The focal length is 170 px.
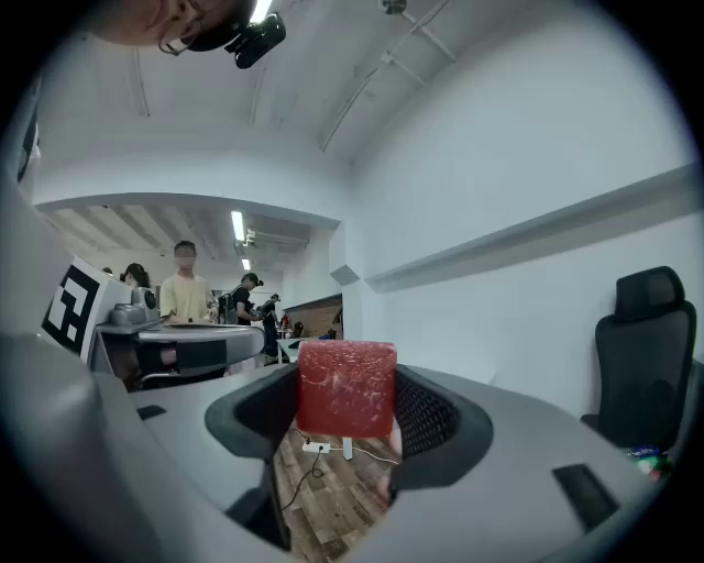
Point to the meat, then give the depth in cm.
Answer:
(347, 388), 8.5 cm

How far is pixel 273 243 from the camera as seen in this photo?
11.661ft

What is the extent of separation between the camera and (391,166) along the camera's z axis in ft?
4.147

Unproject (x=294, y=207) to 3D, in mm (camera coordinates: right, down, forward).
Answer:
(-523, -682, 1394)

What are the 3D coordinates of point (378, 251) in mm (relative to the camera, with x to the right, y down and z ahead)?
(233, -266, 1401)

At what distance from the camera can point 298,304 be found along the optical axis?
367.0cm

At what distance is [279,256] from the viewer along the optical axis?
4.516 metres

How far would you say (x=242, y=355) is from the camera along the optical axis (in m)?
0.113

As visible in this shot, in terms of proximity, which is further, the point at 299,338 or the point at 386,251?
the point at 299,338

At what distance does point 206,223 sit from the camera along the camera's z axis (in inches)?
112.52

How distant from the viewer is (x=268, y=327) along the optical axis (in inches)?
156.52

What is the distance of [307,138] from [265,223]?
1.974 m

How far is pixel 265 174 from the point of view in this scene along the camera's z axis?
1296 millimetres

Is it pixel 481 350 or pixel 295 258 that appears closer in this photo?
pixel 481 350

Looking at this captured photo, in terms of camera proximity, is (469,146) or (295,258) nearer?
(469,146)

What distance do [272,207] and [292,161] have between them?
1.929ft

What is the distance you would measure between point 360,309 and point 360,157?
1.748 meters

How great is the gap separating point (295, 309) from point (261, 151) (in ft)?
12.334
